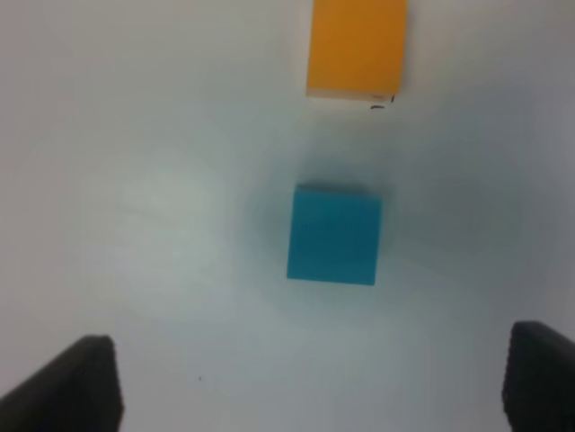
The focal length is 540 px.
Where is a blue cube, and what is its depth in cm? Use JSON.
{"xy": [334, 234], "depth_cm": 24.0}
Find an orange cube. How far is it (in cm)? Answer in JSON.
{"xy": [357, 46], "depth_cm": 22.8}
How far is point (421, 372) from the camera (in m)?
0.284
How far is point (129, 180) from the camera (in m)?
0.279
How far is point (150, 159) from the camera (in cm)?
27.8
